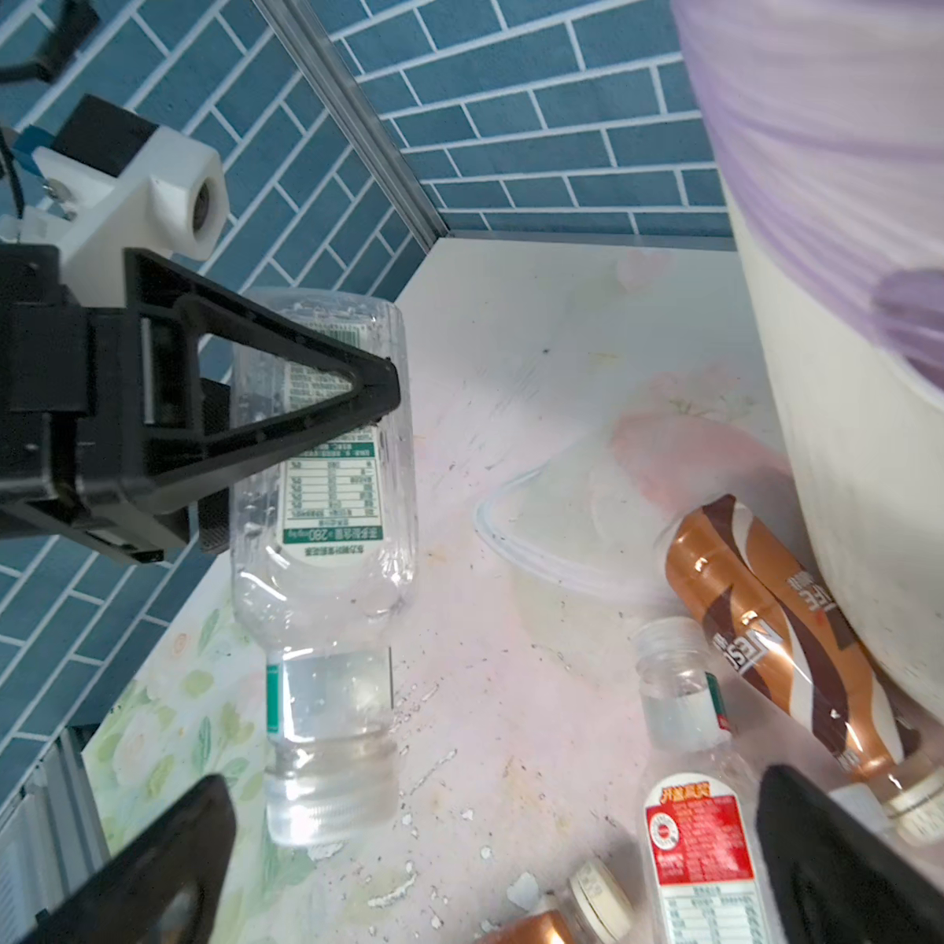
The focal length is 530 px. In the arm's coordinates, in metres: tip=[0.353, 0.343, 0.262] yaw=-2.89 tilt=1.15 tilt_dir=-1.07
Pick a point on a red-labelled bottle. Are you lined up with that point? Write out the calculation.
Red-labelled bottle: at (694, 851)
Spot straight below the gripper: (698, 855)
Offset right in the image ~ -0.002 m
Offset up in the image ~ 0.001 m
Image right, in the arm's axes = (cos(yaw), sin(yaw)) = (cos(-2.89), sin(-2.89)) = (-0.969, -0.249)
Image up, in the arm's axes = (-sin(yaw), cos(yaw)) = (0.249, -0.969)
Move = offset right * image right + offset up * image up = -0.002 * (-0.969, -0.249) + 0.001 * (0.249, -0.969) = (0.002, 0.000) m
Target = tip + move = (0.353, 0.343) + (0.002, 0.000) = (0.355, 0.343) m
Distance to move = sqrt(0.002**2 + 0.000**2) = 0.002 m
Lined up (within 0.02 m)? 0.002 < 0.02, so yes
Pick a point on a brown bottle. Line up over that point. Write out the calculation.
Brown bottle: at (776, 623)
Spot straight below the gripper: (698, 855)
Offset right in the image ~ 0.058 m
Offset up in the image ~ 0.087 m
Image right, in the arm's axes = (cos(yaw), sin(yaw)) = (cos(-2.89), sin(-2.89)) = (-0.969, -0.249)
Image up, in the arm's axes = (-sin(yaw), cos(yaw)) = (0.249, -0.969)
Move = offset right * image right + offset up * image up = 0.058 * (-0.969, -0.249) + 0.087 * (0.249, -0.969) = (-0.035, -0.099) m
Target = tip + move = (0.353, 0.343) + (-0.035, -0.099) = (0.318, 0.244) m
Distance to move = sqrt((-0.035)**2 + (-0.099)**2) = 0.105 m
Already lined up (within 0.02 m)? 0.105 >= 0.02, so no
